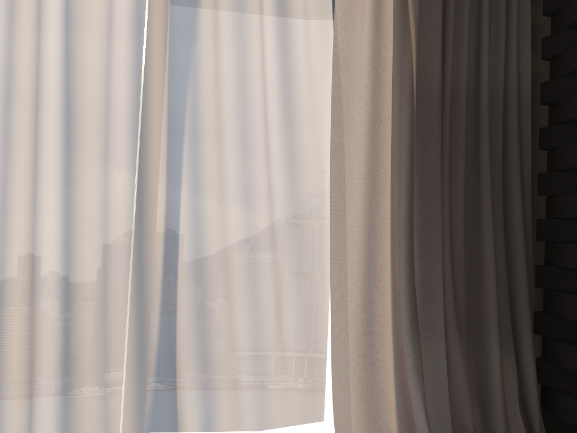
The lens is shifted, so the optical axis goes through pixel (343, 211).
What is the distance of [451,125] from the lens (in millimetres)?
2100

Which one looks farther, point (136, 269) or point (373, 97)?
point (373, 97)

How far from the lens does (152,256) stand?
1.52 metres

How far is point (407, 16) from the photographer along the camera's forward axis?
6.40 feet

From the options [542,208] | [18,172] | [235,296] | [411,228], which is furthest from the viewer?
[542,208]

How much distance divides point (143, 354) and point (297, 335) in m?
0.54

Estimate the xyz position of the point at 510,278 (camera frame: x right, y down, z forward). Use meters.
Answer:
(0.73, 0.29, 2.16)

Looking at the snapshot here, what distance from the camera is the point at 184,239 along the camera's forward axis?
165cm

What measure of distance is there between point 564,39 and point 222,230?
63.4 inches

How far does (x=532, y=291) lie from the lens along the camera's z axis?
2.17 metres

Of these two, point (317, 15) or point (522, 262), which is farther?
point (522, 262)

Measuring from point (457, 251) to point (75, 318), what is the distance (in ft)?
4.55

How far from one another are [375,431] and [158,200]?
1.14 m

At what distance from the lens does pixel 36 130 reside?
1.42m

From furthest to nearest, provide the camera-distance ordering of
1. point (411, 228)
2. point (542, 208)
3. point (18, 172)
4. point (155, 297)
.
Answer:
point (542, 208), point (411, 228), point (155, 297), point (18, 172)

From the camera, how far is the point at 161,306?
1526mm

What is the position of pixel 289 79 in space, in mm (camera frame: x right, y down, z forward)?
(-191, -476, 1790)

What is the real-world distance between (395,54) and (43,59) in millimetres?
1216

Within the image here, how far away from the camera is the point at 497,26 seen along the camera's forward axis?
7.32 feet

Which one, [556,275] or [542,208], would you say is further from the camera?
[542,208]

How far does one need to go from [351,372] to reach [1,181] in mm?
1290

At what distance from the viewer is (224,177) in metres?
1.68

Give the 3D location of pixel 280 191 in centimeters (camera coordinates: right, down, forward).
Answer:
(-23, -7, 181)
